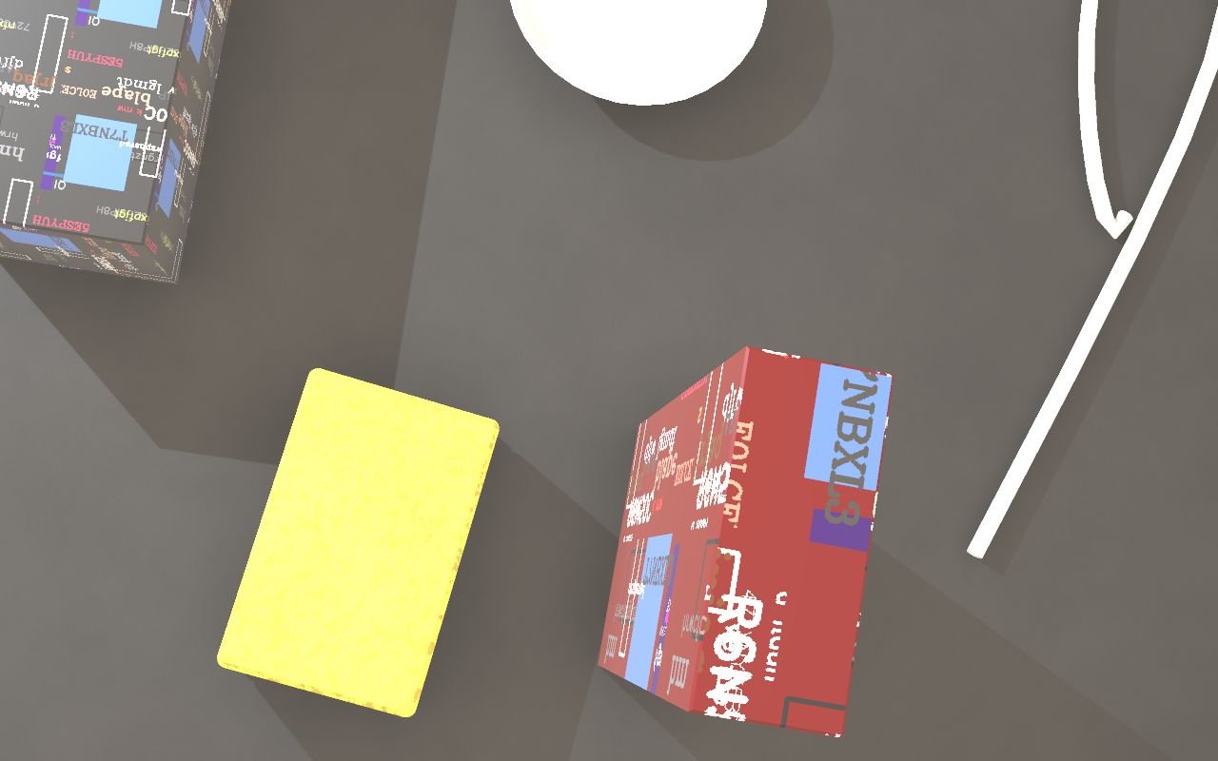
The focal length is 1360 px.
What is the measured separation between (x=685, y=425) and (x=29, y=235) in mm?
241

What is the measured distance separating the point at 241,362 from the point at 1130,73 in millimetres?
398

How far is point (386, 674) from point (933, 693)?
0.219 metres

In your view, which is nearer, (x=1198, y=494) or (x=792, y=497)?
(x=792, y=497)

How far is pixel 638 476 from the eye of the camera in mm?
520

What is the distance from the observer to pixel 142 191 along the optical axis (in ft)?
1.545

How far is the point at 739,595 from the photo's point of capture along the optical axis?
0.349 metres

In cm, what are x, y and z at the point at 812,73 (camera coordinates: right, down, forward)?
(8.6, -13.0, 57.8)

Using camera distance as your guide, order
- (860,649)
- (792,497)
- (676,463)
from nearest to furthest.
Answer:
1. (792,497)
2. (676,463)
3. (860,649)

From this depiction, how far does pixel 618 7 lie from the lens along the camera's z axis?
56.7cm

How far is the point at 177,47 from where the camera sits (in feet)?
1.573

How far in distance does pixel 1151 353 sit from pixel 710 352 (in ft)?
0.627

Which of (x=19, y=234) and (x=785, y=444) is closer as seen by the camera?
(x=785, y=444)

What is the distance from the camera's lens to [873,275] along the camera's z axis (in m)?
0.569

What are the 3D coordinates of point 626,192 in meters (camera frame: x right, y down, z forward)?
(0.007, -0.077, 0.560)

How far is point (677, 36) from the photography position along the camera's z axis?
56.9 centimetres

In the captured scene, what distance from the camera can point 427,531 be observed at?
1.623 ft

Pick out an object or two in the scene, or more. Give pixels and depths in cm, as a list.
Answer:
- sponge (359, 544): 49.1 cm
